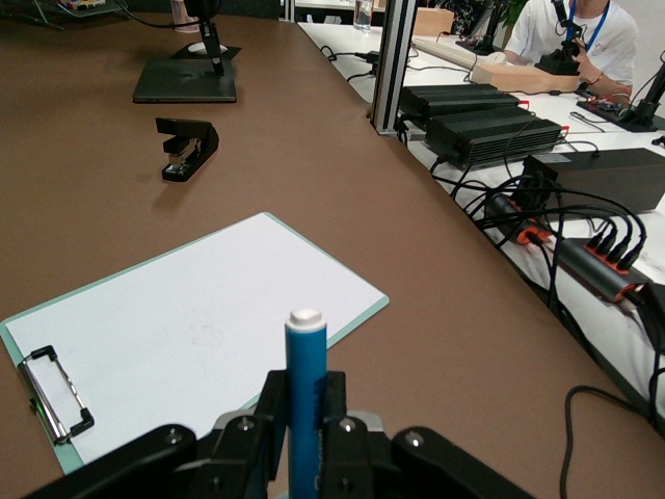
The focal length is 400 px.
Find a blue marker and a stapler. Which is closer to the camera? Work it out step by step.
Blue marker: at (307, 406), depth ≈ 15.0 cm
Stapler: at (185, 146), depth ≈ 59.1 cm
Comparison: 15.0 < 59.1
Answer: blue marker
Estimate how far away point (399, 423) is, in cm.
32.5
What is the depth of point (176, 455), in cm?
10.4
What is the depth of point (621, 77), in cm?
128.2
